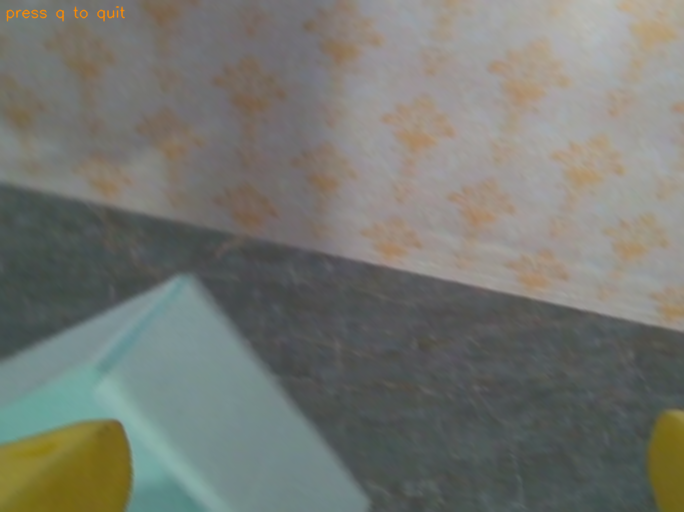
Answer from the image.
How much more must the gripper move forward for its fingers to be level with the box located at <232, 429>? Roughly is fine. 4 cm forward.
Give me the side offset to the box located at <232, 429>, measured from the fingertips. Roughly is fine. Maybe 4 cm left.
